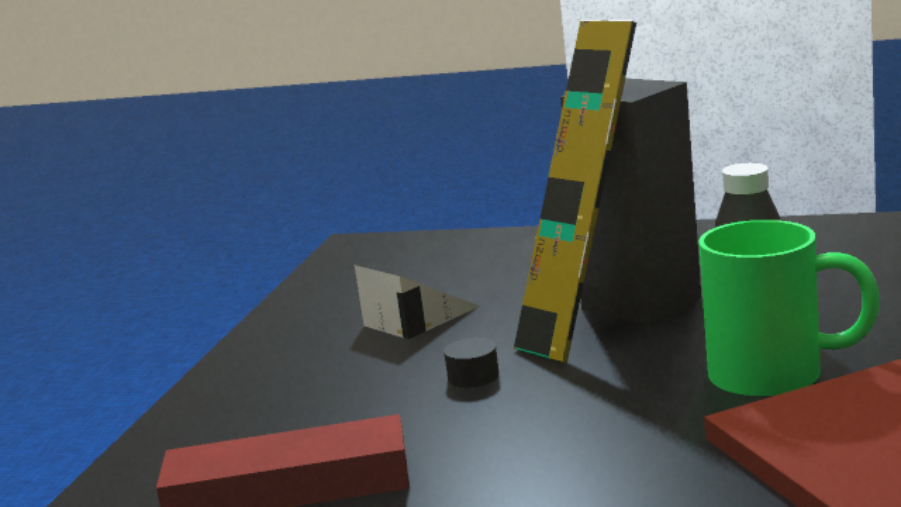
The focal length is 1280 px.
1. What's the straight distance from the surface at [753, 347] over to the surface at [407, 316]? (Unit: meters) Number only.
0.28
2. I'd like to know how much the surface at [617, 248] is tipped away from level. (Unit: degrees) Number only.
90
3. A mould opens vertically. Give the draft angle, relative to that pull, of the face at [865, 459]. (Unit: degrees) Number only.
90
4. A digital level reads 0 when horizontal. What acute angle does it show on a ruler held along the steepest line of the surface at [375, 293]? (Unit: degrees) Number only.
90
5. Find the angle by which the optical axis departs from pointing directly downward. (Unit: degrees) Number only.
72
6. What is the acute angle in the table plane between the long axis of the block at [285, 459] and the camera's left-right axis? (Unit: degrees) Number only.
5
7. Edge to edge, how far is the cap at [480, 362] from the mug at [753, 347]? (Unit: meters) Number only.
0.14
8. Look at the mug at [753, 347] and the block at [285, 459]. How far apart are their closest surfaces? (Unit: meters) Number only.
0.20
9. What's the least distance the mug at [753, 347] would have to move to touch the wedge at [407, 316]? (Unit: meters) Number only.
0.22
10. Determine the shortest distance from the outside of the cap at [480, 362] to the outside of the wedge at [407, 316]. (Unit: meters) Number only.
0.08
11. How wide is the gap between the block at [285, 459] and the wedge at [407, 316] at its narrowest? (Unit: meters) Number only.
0.18
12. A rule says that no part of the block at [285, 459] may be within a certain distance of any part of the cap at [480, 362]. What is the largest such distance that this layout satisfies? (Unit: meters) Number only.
0.09
